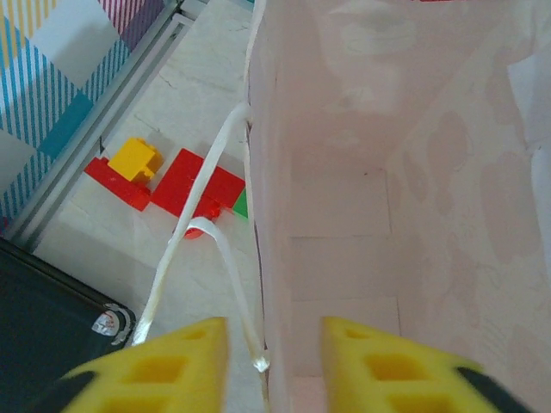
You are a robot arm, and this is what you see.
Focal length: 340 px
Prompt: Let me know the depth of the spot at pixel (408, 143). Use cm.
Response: ~30.1 cm

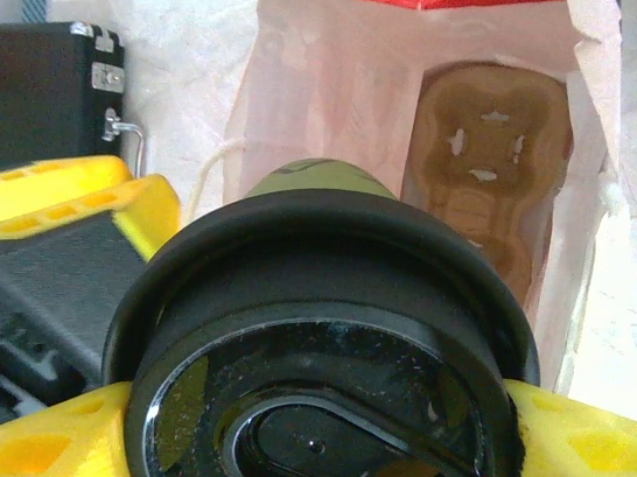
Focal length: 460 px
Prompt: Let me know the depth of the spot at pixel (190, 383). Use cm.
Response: ~7.4 cm

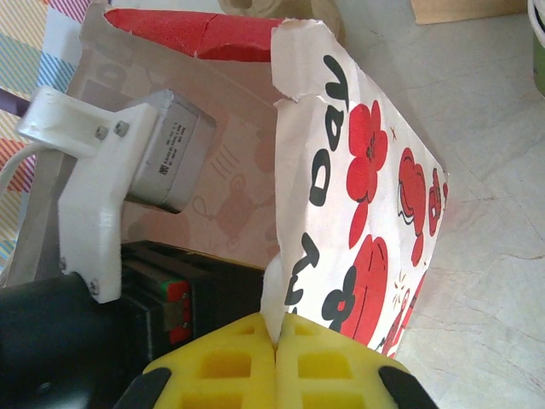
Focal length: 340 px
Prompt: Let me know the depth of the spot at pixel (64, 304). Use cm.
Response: ~10.8 cm

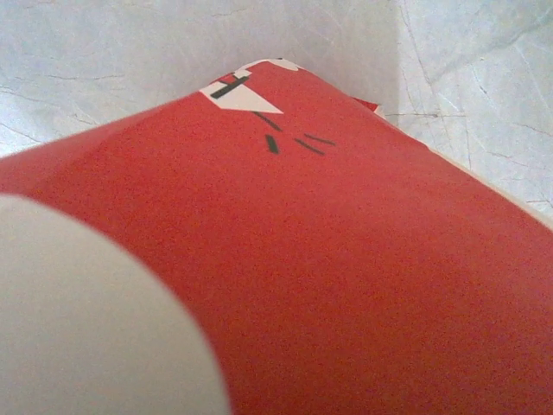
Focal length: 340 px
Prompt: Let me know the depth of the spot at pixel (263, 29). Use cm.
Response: ~15.9 cm

